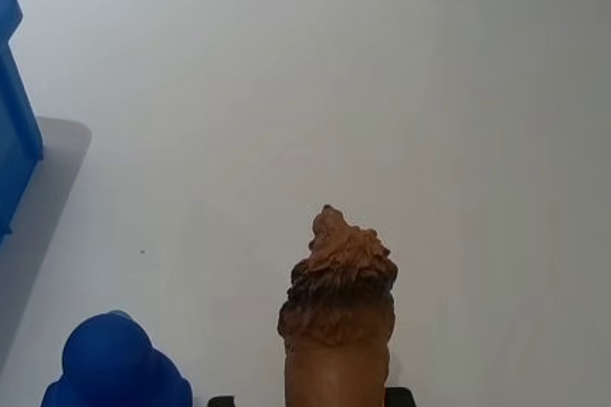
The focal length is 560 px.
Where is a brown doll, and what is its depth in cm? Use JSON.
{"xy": [336, 343], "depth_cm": 16.4}
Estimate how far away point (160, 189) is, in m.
0.263
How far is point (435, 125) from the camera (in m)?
0.304
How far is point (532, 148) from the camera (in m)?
0.297
